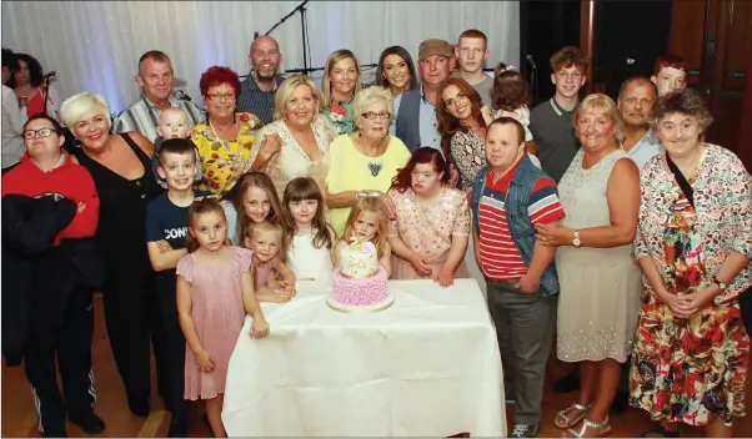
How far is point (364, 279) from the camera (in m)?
2.367
